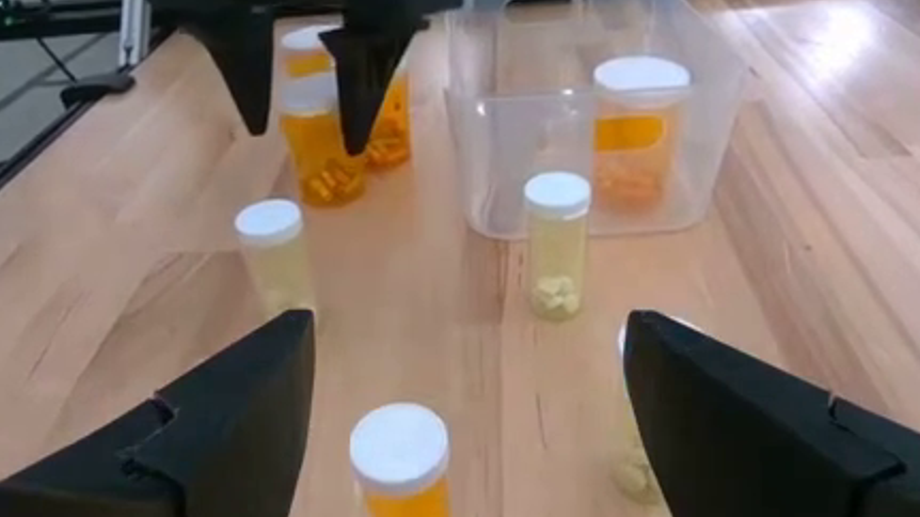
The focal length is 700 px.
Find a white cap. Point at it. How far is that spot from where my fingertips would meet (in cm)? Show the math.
Where the fingertips would meet: pixel (481, 333), depth ≈ 10.9 cm
White cap: pixel (402, 449), depth ≈ 17.1 cm
Forward = object depth − fingertip depth = 17.1 − 10.9 = 6.2 cm
Right of the fingertips ≈ -1.3 cm
Down from the fingertips ≈ 3.9 cm
Distance = √(forward² + right² + down²) = √(6.2² + (-1.3)² + 3.9²) = 7.4 cm
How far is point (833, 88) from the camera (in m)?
0.457
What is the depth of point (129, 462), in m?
0.060
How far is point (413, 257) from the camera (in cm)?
33.8
